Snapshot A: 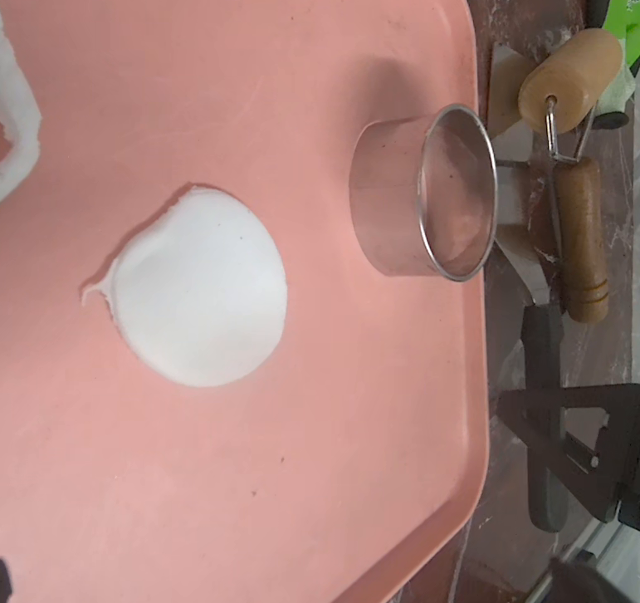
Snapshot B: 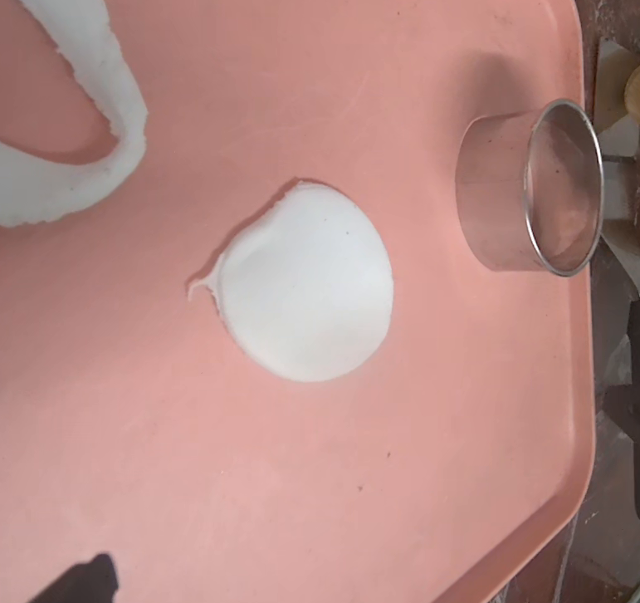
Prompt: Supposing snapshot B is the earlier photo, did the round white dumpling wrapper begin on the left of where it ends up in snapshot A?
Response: no

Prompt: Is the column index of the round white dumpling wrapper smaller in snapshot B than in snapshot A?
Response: no

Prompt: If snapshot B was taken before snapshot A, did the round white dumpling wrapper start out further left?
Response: no

